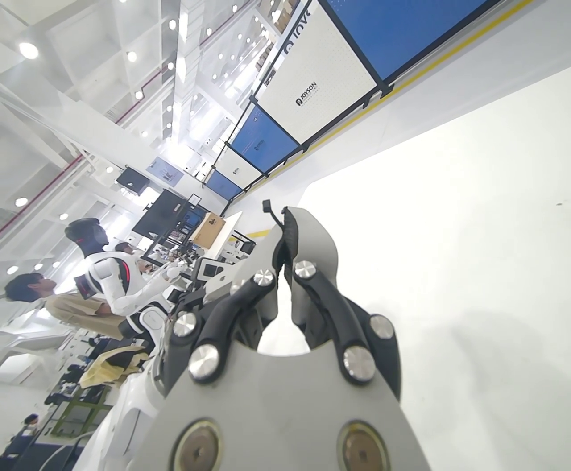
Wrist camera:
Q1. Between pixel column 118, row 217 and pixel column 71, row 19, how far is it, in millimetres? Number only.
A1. 3148

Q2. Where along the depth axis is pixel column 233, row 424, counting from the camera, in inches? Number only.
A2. 1.9

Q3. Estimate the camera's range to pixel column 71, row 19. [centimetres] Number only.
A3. 242.9

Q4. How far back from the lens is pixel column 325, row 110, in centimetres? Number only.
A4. 257.3

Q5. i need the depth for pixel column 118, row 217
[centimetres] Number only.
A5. 416.1

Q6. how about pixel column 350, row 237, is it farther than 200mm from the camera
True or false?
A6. true

